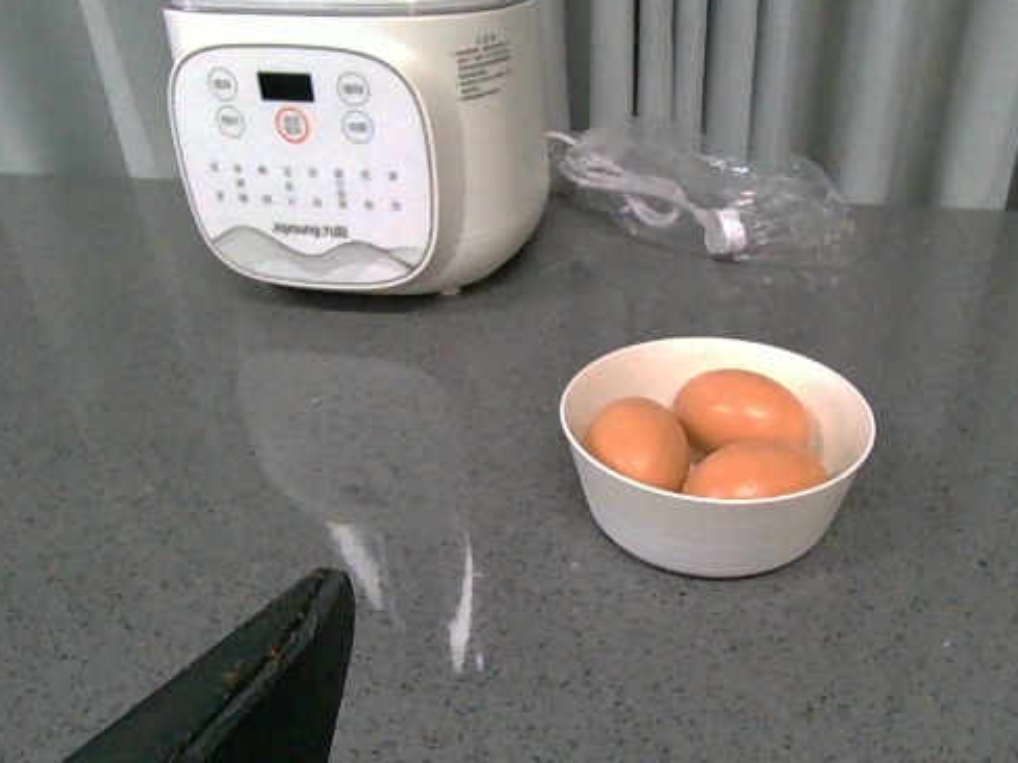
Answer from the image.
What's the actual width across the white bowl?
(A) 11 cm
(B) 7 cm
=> (A) 11 cm
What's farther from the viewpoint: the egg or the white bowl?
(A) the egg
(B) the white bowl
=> (A) the egg
